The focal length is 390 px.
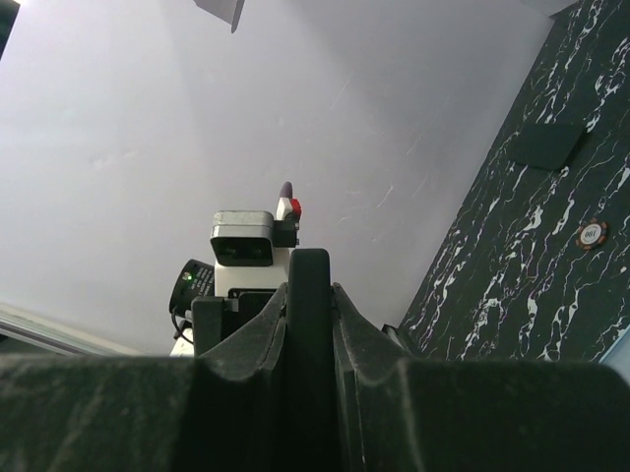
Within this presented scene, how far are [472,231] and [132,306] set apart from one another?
72.0 centimetres

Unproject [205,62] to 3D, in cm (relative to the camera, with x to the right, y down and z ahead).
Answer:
(-21.7, -34.9, 75.4)

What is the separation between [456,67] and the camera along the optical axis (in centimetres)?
79.7

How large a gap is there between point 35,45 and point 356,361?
0.93 metres

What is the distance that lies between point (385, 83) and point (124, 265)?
0.67 metres

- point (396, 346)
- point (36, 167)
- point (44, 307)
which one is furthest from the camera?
point (44, 307)

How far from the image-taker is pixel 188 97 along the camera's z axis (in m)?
0.76

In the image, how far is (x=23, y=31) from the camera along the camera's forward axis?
717 millimetres

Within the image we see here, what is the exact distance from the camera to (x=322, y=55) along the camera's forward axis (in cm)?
77.1

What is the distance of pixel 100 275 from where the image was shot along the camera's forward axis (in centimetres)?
81.6

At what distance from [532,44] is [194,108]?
2.340 feet

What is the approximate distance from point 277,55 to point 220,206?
0.33 metres

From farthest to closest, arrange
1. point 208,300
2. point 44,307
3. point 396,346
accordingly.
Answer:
point 44,307
point 208,300
point 396,346

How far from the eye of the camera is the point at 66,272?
2.655ft

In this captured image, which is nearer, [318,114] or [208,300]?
[208,300]

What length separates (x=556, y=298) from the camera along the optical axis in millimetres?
474

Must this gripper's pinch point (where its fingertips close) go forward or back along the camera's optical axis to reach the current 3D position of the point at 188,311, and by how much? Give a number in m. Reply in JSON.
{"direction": "forward", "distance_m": 0.202}

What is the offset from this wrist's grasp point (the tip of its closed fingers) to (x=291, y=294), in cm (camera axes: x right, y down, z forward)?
(-0.5, -0.5, -4.3)

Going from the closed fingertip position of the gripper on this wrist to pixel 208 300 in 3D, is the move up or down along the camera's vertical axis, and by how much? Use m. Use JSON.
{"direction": "down", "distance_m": 0.021}

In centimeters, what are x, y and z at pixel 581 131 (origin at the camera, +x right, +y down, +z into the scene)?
(38.1, -15.6, 54.7)

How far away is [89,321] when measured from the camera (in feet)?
2.73

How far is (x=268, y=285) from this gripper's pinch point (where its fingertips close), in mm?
143

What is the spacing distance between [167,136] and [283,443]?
0.79 meters

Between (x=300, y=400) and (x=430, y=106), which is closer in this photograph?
(x=300, y=400)

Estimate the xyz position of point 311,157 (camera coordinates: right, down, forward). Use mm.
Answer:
(-8, -172, 808)

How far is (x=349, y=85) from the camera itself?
0.79 meters
